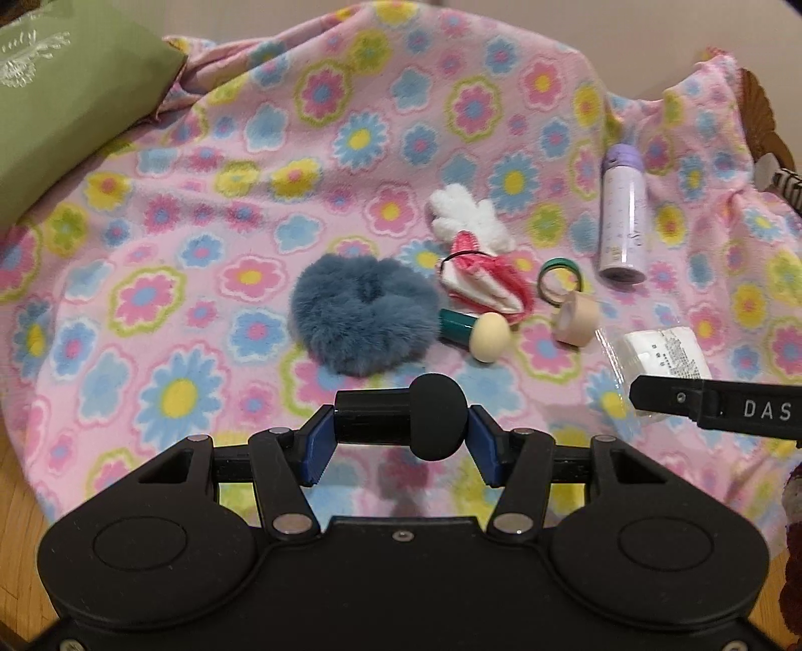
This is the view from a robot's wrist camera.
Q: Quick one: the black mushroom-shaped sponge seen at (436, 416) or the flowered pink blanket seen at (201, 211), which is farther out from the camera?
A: The flowered pink blanket
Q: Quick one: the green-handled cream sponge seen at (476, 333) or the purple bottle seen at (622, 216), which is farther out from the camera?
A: The purple bottle
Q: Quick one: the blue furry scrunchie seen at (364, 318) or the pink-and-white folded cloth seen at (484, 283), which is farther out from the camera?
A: The pink-and-white folded cloth
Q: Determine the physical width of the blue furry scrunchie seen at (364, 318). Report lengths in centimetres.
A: 10.4 centimetres
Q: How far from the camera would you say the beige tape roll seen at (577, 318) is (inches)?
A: 11.5 inches
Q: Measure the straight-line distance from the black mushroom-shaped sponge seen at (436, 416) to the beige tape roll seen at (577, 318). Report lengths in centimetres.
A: 20.4 centimetres
